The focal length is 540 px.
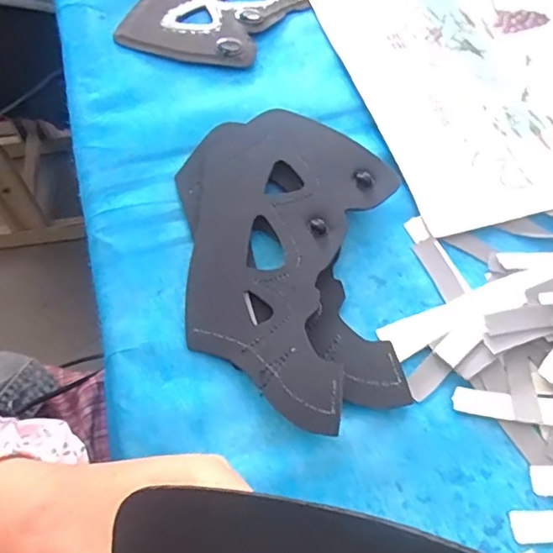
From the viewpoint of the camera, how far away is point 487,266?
32.6cm

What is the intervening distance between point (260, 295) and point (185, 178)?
11.2 cm

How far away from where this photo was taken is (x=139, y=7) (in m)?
0.48

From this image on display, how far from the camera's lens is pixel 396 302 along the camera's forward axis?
1.039ft

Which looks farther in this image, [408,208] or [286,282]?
[408,208]

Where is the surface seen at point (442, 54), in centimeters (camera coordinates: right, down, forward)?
(13.5, -18.1, 43.7)

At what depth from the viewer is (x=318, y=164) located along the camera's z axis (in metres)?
0.35

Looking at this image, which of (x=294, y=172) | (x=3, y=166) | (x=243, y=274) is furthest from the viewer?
(x=3, y=166)

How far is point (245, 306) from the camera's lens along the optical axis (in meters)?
0.31

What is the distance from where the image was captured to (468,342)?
0.958 ft

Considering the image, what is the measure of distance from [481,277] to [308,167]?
5.06 inches

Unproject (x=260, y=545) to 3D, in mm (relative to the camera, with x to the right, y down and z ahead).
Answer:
(-4, 59, 118)

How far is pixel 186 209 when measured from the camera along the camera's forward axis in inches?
14.02

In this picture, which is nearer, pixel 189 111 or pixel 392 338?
pixel 392 338

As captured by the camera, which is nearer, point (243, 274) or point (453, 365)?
point (453, 365)

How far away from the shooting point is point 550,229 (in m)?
0.34

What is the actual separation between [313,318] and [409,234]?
9.0 cm

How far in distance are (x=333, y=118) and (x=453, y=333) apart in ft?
0.62

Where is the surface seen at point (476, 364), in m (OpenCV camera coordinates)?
(0.107, 0.047, 0.286)

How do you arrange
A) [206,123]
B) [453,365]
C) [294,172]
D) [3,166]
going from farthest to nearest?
[3,166] > [206,123] > [294,172] > [453,365]

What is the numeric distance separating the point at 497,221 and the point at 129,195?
242mm

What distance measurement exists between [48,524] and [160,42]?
1.316 feet

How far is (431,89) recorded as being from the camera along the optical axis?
1.335 feet
